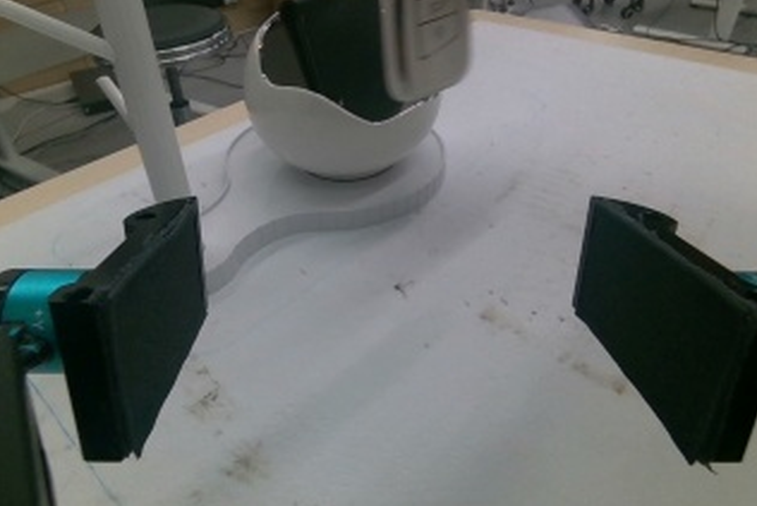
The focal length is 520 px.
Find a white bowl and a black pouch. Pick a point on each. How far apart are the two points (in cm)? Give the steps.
White bowl: at (336, 125), depth ≈ 30.9 cm
Black pouch: at (336, 37), depth ≈ 32.7 cm
Difference across the image ≈ 5.9 cm
Depth difference = 32.7 - 30.9 = 1.8 cm
Distance = √(difference across the image² + depth difference²) = √(5.9² + 1.8²) = 6.2 cm
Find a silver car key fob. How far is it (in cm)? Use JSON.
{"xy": [422, 13], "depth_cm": 22.2}
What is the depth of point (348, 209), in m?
0.338
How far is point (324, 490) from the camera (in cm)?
20.7
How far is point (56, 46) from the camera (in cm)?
165.2
